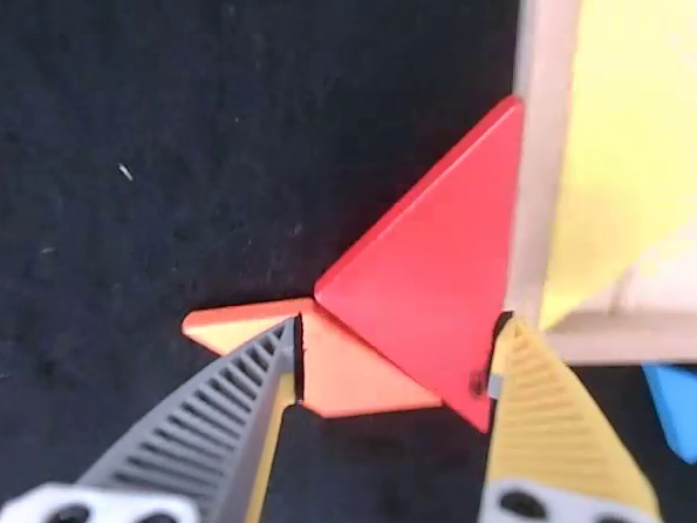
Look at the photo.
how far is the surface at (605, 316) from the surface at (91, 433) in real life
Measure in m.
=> 0.153 m.
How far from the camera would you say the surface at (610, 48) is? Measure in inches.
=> 4.5 in.
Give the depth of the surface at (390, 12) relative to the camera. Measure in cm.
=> 11.4 cm.
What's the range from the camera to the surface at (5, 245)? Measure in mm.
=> 134 mm.
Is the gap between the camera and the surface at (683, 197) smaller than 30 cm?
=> Yes.
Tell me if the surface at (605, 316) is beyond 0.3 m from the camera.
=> No.
